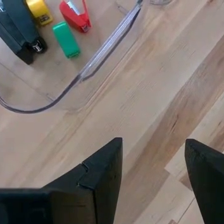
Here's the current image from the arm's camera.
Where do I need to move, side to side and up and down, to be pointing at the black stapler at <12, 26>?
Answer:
left by 5.7 in / up by 2.8 in
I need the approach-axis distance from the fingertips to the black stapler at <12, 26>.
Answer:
~5.6 in
